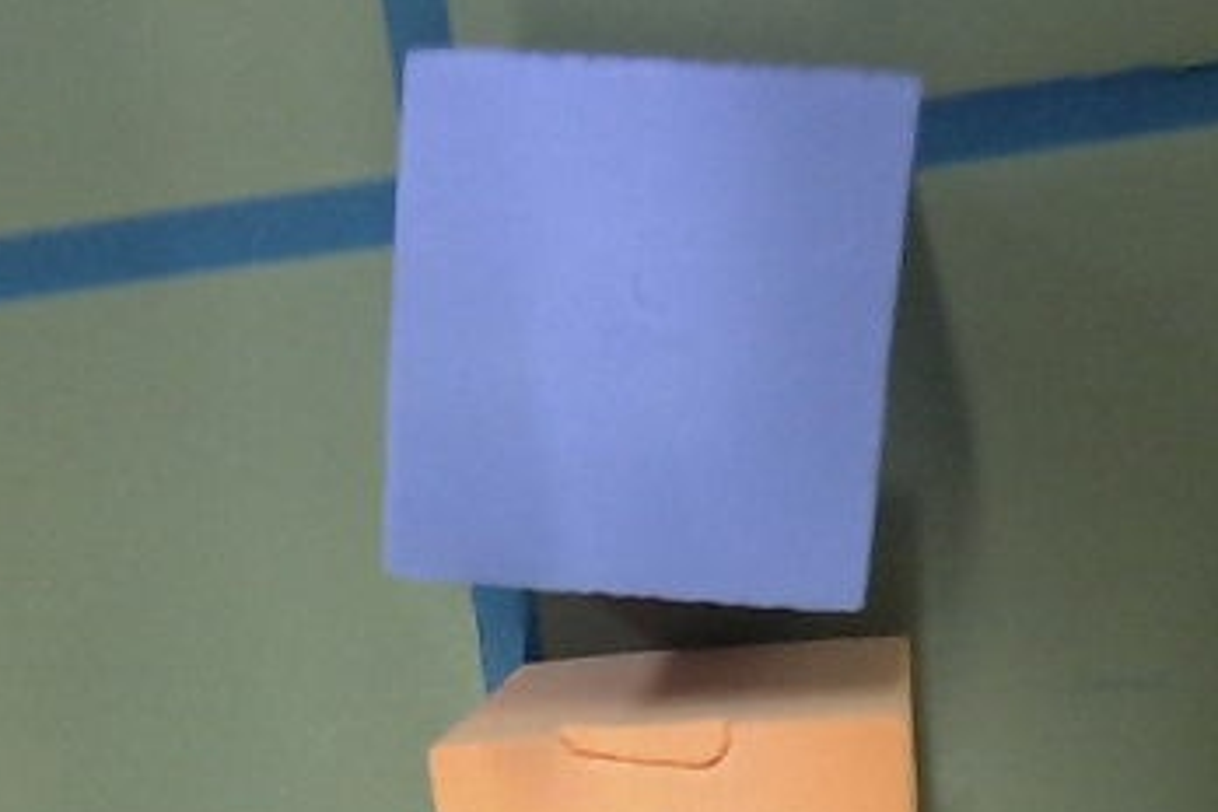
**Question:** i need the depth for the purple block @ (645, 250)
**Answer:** around 7.0 inches

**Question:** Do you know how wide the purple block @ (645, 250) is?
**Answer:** around 2.2 inches

